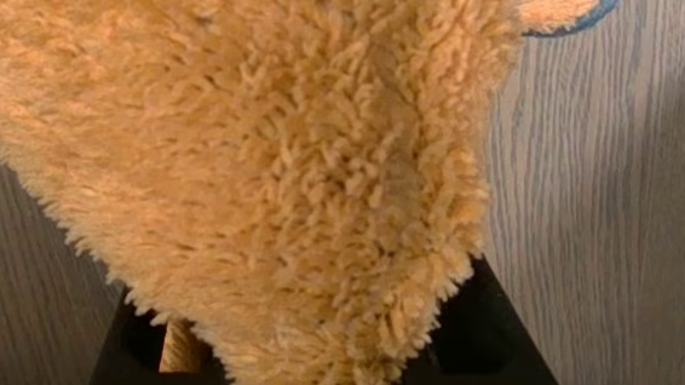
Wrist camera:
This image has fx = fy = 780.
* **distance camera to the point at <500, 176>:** 486 millimeters.
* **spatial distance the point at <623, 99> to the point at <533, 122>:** 53 millimeters.
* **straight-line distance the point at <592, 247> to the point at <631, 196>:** 40 millimeters.
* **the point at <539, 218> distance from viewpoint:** 503 millimeters.
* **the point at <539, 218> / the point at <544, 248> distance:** 23 millimeters.
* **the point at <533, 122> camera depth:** 471 millimeters.
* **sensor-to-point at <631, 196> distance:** 505 millimeters.
